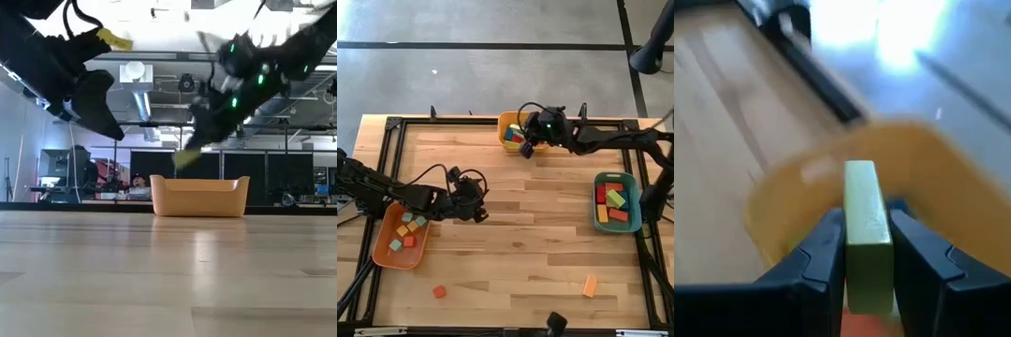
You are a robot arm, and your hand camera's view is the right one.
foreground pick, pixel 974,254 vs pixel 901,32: pixel 974,254
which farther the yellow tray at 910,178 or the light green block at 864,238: the yellow tray
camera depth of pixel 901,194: 26cm
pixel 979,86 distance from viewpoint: 186cm
